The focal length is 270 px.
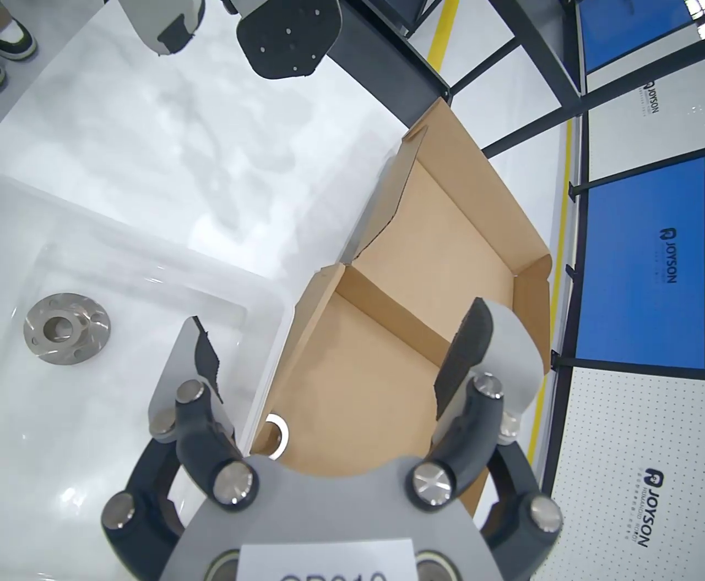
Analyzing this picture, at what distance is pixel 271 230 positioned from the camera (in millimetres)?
277

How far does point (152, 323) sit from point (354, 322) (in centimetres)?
20.3

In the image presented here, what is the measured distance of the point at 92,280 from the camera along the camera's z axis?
204mm

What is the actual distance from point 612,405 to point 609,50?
1.711 metres

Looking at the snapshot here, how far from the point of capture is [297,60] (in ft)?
0.496

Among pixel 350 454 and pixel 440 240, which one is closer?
pixel 350 454

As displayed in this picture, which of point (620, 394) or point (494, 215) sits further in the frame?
point (620, 394)

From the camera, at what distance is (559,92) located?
35.9cm

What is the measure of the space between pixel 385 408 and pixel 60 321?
0.328m

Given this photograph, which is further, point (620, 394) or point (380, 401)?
point (620, 394)

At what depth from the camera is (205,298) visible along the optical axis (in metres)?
0.245

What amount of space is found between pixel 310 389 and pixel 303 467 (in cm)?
8.1

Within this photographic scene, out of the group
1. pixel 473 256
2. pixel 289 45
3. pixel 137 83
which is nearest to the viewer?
pixel 289 45

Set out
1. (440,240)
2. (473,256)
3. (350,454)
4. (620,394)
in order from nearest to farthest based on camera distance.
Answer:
(350,454), (440,240), (473,256), (620,394)

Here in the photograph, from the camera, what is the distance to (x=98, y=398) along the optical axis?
0.203 meters

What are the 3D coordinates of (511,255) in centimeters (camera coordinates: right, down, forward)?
(28.0, -6.1, 43.9)

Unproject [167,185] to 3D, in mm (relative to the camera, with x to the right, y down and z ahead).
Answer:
(-165, -97, 232)

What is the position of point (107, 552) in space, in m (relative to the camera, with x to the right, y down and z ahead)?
(-0.202, 0.219, 0.195)

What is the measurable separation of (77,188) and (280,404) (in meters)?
0.264

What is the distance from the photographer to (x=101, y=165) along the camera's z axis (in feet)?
0.681

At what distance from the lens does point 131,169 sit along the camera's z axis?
218mm

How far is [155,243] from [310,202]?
0.159 m

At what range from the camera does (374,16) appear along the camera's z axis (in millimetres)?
442
